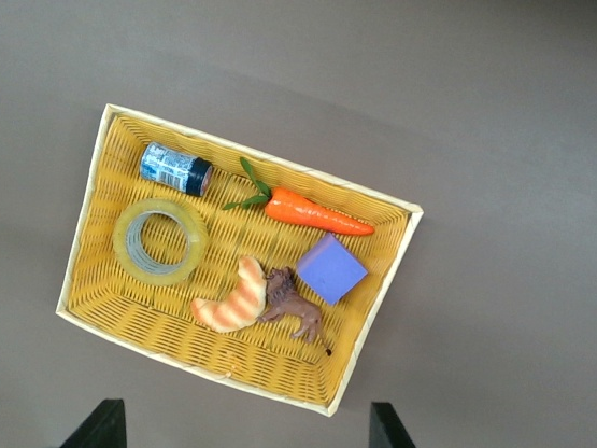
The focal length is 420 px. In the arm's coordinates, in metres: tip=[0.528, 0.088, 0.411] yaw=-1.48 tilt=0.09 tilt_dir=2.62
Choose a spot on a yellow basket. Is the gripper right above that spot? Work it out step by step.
Yellow basket: at (83, 238)
Going straight down, the gripper lands at: (284, 246)
Gap right in the image ≈ -0.251 m
Gap up in the image ≈ 0.020 m
Image right, in the arm's axes = (cos(yaw), sin(yaw)) = (cos(-1.48), sin(-1.48)) = (0.091, -0.996)
Image up, in the arm's axes = (-sin(yaw), cos(yaw)) = (0.996, 0.091)
Move = gap right × image right + gap up × image up = -0.251 × (0.091, -0.996) + 0.020 × (0.996, 0.091) = (-0.003, 0.252) m
New position = tip + move = (0.528, 0.088) + (-0.003, 0.252) = (0.525, 0.340) m
Distance to move = √((-0.003)² + 0.252²) = 0.252 m
Lined up (within 0.02 m)? 0.252 ≥ 0.02, so no
